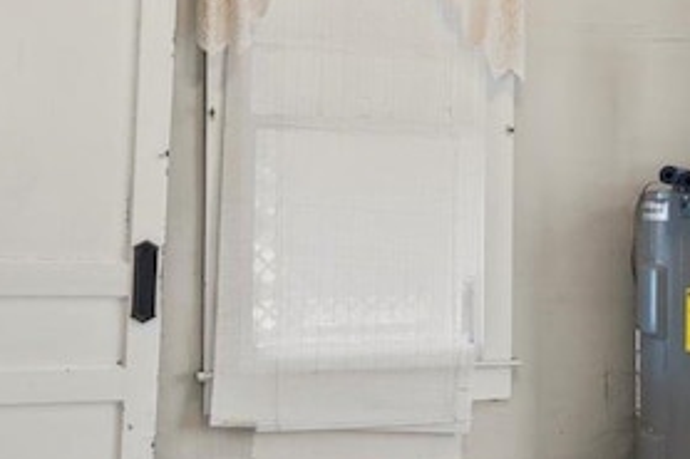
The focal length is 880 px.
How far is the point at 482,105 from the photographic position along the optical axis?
9.82ft

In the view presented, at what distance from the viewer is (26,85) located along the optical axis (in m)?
2.54

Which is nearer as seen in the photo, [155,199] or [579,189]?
[155,199]

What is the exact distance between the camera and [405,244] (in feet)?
9.54

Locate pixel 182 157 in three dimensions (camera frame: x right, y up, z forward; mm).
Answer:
(-506, 228, 2765)

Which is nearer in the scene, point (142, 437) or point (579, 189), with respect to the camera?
point (142, 437)

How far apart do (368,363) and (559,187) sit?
3.17 ft

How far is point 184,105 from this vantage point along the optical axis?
2755 mm

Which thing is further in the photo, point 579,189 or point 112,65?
point 579,189

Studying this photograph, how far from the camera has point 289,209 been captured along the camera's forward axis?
2.79 metres

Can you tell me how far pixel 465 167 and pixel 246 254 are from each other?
796 mm

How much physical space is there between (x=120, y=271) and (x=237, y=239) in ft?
1.19

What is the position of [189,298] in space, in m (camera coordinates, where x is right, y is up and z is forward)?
(-0.48, -0.21, 2.79)

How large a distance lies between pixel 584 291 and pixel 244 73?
1.48 metres

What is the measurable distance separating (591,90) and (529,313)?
0.85 meters

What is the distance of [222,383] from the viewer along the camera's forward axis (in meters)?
2.77

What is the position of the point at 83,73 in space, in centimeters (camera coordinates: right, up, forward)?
(-76, 46, 258)

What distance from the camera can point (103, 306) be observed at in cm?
263

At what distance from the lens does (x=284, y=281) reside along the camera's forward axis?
9.17 feet

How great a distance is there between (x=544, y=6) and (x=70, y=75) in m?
1.66

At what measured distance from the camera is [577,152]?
10.5 ft
